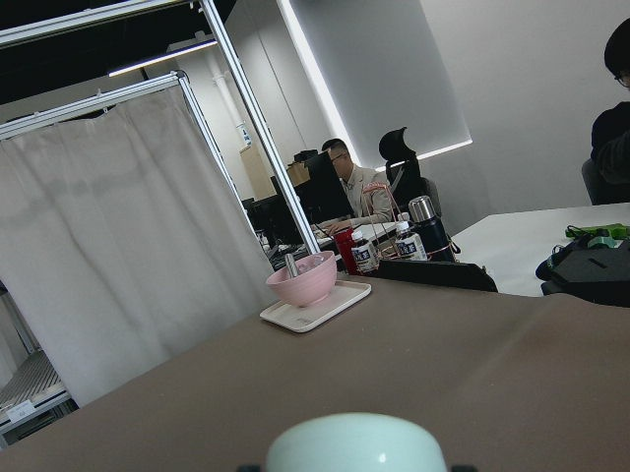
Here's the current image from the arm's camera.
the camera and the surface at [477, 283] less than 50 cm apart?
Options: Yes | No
No
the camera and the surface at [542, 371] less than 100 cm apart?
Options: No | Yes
Yes
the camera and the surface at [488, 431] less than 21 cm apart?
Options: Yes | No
No
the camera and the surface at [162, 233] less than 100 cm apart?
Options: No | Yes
No
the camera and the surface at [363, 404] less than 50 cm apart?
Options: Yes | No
No
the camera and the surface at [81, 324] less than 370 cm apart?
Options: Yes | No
Yes
